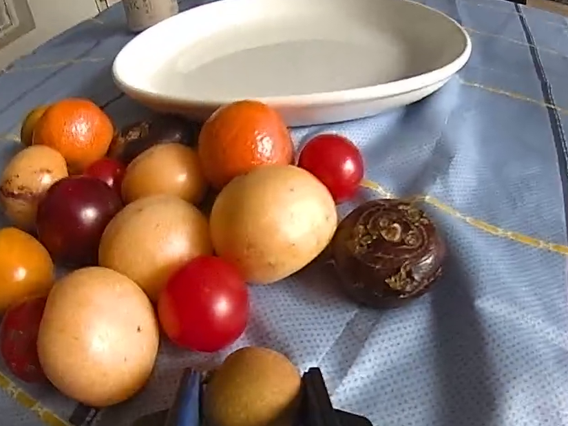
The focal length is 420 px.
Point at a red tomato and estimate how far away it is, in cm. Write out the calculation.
Position in the image: (203, 303)
Opposite edges: (203, 256), (203, 352)
Apparent size = 352 − 256 = 96 px
Physical size ≈ 3.2 cm
Distance = focal length × physical size ÷ apparent size = 420 × 3.2 ÷ 96 = 14.0 cm
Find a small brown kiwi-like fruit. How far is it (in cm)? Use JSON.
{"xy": [253, 393], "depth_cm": 11.0}
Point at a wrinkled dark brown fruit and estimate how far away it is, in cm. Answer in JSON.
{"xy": [389, 252], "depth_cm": 13.9}
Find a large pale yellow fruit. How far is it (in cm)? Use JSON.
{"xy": [98, 335], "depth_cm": 11.9}
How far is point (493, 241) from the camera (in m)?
0.16
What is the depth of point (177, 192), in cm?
18.3
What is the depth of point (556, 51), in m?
0.30
